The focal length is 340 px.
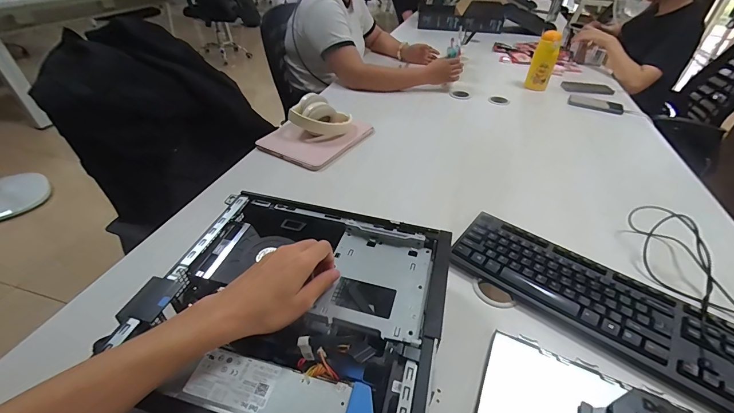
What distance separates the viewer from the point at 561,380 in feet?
1.33

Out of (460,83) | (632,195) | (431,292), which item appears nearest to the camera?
(431,292)

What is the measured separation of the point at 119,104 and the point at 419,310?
729 millimetres

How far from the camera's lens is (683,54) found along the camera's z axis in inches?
55.02

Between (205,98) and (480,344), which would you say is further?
(205,98)

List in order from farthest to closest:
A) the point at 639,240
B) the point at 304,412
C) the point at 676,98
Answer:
the point at 676,98 > the point at 639,240 > the point at 304,412

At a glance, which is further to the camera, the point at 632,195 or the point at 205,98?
the point at 205,98

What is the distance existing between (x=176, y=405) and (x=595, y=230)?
27.16 inches

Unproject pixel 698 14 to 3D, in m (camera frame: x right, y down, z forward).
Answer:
(1.292, -0.748, 1.324)

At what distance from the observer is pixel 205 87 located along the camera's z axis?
2.624 ft

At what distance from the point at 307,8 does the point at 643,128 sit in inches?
42.73

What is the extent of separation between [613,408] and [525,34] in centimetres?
216.5

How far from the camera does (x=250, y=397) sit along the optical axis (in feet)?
1.00

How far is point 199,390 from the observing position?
31.0 cm

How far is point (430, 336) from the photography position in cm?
33.7

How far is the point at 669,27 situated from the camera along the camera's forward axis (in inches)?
53.83

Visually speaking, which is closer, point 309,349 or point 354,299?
point 309,349

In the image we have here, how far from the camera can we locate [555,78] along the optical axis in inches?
50.93

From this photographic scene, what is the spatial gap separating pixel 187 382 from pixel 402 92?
1.04 m

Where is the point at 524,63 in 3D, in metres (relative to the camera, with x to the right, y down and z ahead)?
(0.680, -0.616, 1.466)

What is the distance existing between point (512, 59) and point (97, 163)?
5.074 ft

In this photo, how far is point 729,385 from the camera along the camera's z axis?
14.89 inches

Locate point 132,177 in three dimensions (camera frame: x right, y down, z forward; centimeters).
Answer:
(-55.9, -6.9, 81.1)
